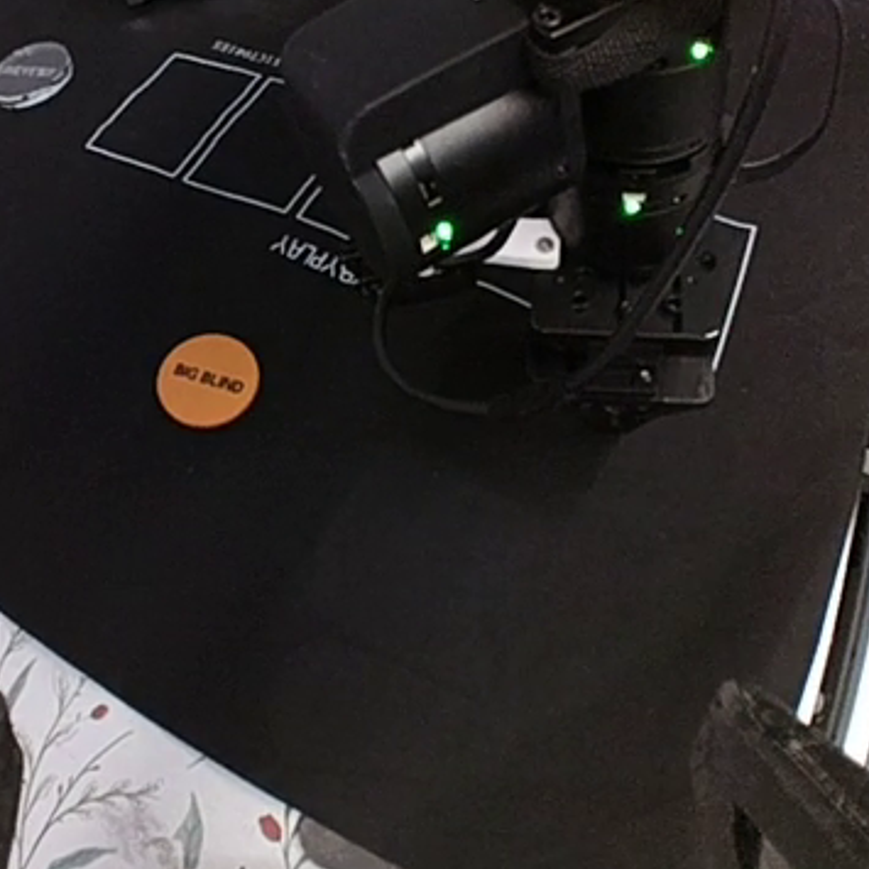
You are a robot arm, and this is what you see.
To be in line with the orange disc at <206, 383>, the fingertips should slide 70 millimeters left.
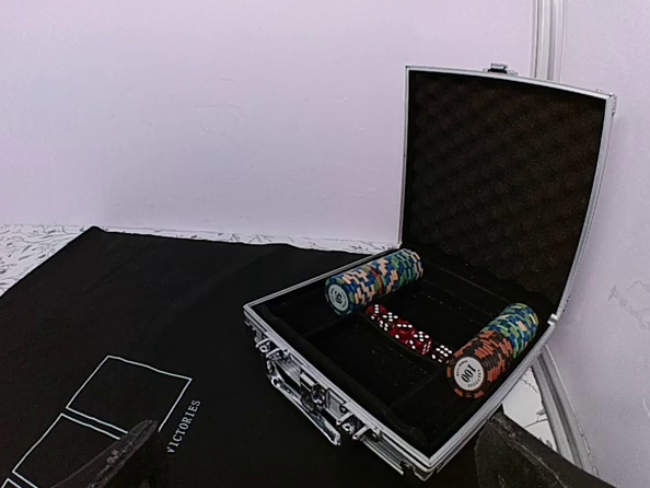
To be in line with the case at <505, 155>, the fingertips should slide 164 millimeters right.
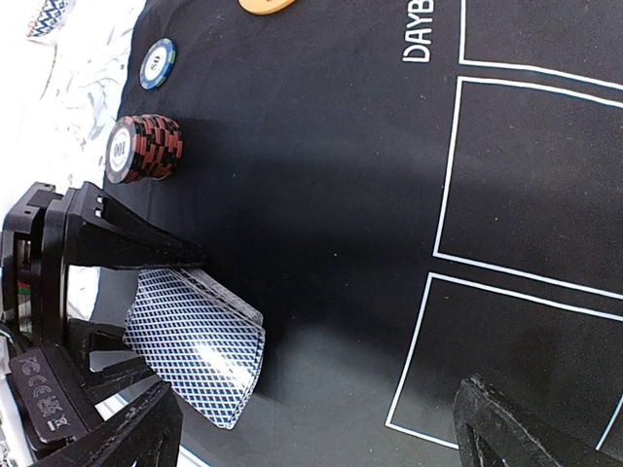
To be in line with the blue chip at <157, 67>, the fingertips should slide 111 millimeters left.
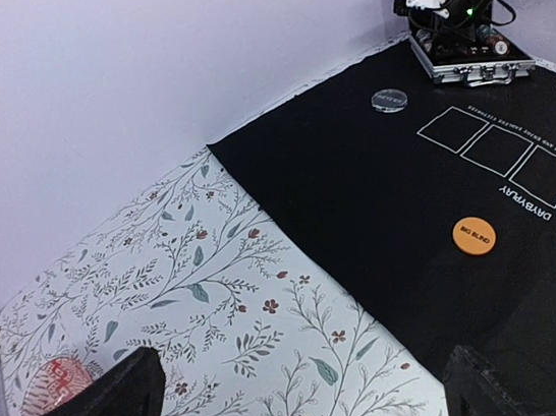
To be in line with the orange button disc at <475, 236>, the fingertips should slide 185 millimeters right.
